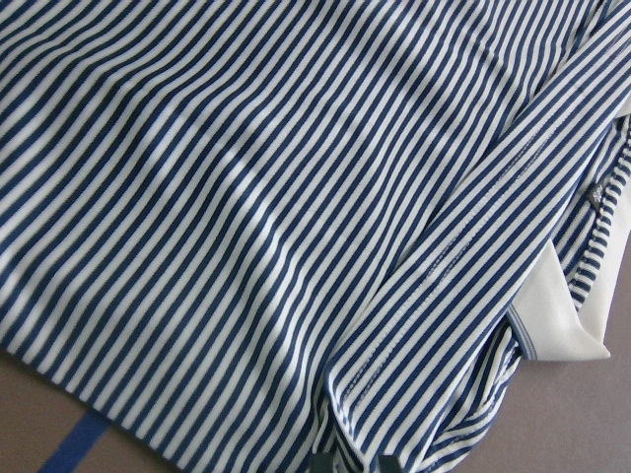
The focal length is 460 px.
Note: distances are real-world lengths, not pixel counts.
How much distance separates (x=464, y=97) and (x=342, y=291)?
12.3 cm

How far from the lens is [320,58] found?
0.224m

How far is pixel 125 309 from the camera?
17.7cm

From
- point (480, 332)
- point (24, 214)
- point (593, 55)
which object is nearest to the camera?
point (24, 214)

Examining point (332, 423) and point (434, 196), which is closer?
point (332, 423)

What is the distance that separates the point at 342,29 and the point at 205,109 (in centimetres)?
8.4

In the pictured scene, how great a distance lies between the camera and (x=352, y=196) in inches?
8.36

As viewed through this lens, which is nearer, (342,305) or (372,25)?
(342,305)

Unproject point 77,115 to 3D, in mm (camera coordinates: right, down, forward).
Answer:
(-98, -49, 187)

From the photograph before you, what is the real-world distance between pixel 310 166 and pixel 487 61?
0.121m

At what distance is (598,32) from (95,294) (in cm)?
31.0

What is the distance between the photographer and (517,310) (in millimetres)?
218

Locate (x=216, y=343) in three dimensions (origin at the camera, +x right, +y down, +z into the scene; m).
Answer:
(-0.040, 0.044, 0.183)

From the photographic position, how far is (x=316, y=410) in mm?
187

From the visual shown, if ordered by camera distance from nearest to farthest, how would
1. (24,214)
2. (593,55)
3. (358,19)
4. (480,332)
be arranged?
(24,214) → (480,332) → (358,19) → (593,55)

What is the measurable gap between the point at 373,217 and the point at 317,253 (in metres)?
0.032

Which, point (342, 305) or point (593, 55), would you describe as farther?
point (593, 55)

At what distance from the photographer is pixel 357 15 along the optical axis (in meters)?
0.231

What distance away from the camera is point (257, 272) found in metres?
0.190

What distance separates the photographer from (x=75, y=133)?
186 mm

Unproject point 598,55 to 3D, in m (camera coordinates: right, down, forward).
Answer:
(0.166, -0.106, 0.267)

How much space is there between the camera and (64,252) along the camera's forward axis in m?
0.176

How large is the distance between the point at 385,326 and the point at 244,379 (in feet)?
0.214
